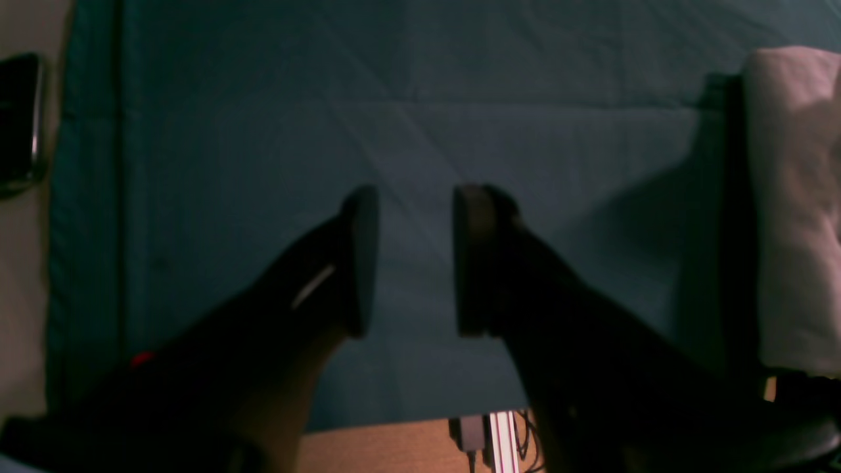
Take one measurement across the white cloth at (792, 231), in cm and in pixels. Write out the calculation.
True size ≈ 18.8 cm
Opposite edges: (792, 47), (792, 368)
Apparent size = 368 - 47 = 321 px
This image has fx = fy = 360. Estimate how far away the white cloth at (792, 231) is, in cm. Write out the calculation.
Distance from the camera = focal length · true size / apparent size = 360 · 18.8 / 321 = 21.1 cm
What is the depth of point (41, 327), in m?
0.17
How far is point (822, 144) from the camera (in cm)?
19.8
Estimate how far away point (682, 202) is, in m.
0.22
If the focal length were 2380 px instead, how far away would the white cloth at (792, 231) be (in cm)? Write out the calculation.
Distance from the camera = focal length · true size / apparent size = 2380 · 18.8 / 321 = 139.4 cm
